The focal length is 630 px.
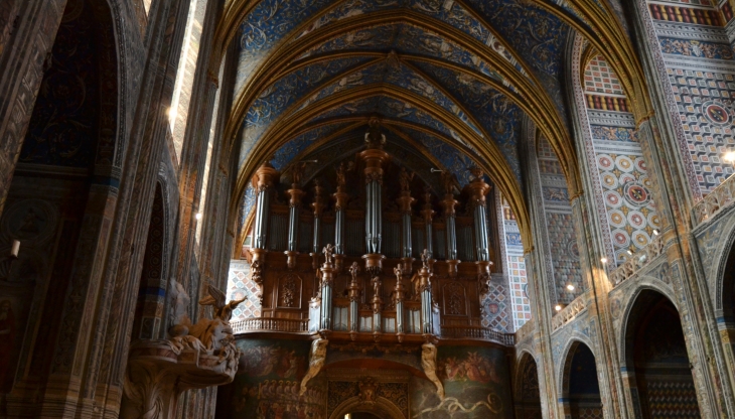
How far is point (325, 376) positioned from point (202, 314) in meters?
7.94

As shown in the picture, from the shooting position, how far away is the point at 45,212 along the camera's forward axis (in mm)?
6504

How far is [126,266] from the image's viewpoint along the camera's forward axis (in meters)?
6.40

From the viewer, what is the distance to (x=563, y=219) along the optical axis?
66.3 ft

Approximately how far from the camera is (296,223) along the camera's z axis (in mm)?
22344

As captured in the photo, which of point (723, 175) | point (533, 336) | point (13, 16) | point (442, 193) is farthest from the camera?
point (442, 193)

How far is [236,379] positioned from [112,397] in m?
13.6

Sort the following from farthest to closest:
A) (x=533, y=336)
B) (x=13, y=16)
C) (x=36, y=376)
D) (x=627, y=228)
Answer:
(x=533, y=336)
(x=627, y=228)
(x=36, y=376)
(x=13, y=16)

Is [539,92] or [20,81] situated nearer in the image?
[20,81]

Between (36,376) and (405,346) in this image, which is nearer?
(36,376)

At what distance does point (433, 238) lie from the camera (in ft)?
75.6

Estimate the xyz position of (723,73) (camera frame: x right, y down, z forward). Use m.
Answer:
(7.98, -3.06, 14.05)

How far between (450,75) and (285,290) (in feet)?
30.0

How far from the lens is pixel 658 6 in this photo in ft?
47.3

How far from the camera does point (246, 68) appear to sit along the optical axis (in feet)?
56.0

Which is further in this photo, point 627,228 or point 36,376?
point 627,228

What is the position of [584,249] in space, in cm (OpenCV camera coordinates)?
(558, 102, 1612)

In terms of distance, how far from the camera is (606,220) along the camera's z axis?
1584cm

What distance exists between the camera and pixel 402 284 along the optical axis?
21.0 metres

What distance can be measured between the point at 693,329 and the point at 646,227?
15.4 ft

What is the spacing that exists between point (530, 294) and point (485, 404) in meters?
3.87

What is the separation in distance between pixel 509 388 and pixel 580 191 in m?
7.70

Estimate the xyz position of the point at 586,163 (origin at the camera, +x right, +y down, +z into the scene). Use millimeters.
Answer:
(5772, -1207, 16516)
